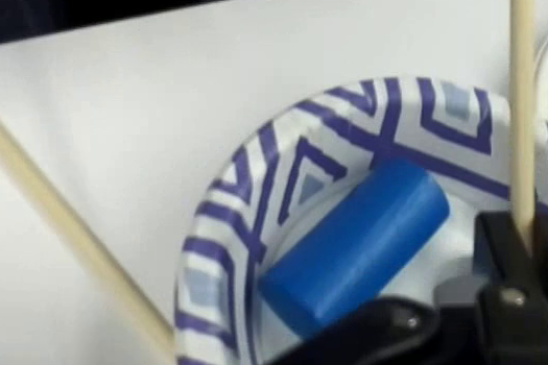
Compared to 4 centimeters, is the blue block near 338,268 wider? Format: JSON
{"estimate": false}

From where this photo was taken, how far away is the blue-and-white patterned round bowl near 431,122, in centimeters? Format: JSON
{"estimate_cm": 25.5}

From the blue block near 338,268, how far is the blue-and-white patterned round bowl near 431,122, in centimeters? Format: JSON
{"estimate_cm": 6.1}

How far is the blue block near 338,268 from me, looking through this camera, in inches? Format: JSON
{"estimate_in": 8.9}

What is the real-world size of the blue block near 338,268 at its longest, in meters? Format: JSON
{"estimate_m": 0.064}

